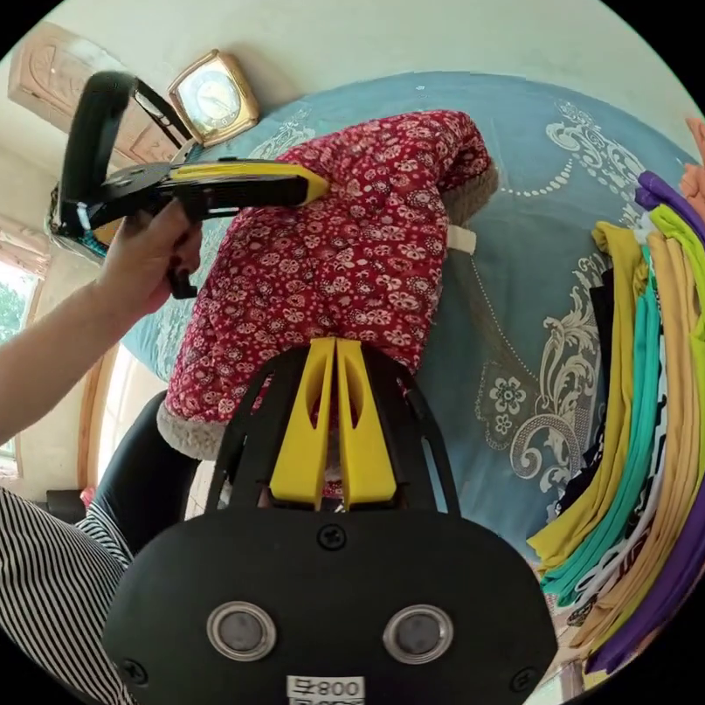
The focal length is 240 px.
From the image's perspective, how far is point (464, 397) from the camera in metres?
0.224

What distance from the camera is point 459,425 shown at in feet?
0.717

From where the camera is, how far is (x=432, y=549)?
0.142 feet

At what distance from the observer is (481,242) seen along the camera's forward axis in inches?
9.98

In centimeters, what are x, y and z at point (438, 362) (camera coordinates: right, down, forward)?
(8.7, 1.0, 24.1)

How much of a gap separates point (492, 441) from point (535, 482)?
6.4 centimetres

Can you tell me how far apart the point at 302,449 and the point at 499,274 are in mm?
272

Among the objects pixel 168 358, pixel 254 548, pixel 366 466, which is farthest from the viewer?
pixel 168 358

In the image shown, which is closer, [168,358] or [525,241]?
[525,241]

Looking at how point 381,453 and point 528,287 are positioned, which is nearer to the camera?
point 381,453

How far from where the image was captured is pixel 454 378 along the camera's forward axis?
0.759 feet

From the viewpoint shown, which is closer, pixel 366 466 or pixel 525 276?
pixel 366 466

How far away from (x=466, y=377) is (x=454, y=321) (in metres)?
0.060

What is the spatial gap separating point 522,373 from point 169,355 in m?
0.570

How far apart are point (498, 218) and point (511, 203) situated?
0.036m

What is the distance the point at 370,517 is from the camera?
0.162 feet

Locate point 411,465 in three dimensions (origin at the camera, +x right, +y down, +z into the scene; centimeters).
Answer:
(1.8, 3.3, 6.8)

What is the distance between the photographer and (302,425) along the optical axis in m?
0.076

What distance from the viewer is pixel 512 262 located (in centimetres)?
23.6

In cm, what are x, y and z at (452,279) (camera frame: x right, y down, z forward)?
(11.3, -8.0, 25.6)

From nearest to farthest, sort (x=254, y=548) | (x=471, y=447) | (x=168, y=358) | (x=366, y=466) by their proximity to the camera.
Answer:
(x=254, y=548) < (x=366, y=466) < (x=471, y=447) < (x=168, y=358)

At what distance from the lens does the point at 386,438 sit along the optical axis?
0.247 feet

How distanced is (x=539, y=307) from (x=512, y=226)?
108 mm
